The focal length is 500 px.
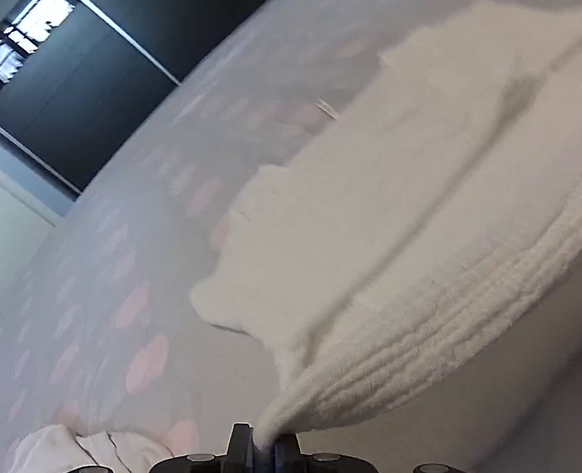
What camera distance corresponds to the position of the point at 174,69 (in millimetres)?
2457

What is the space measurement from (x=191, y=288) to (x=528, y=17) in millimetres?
511

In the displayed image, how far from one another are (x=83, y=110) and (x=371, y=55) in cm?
207.8

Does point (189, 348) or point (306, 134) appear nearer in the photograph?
point (189, 348)

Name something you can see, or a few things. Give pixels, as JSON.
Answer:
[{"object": "white crinkled garment", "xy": [475, 246]}]

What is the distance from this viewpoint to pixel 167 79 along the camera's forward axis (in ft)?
8.068

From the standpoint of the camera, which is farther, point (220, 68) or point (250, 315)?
point (220, 68)

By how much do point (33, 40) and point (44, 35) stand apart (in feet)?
0.195

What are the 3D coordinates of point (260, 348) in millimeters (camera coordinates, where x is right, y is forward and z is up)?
(-25, 412, -94)

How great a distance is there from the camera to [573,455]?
0.198m

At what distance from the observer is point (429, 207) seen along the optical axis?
382 mm

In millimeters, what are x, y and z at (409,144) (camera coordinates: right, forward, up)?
(111, 459, 89)

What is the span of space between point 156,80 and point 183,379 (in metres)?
2.280

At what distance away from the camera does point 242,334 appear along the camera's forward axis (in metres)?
0.442

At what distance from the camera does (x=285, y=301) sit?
42.1cm

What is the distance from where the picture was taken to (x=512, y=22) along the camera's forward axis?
1.640ft

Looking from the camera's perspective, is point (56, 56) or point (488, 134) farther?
point (56, 56)

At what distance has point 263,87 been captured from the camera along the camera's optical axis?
0.918 metres
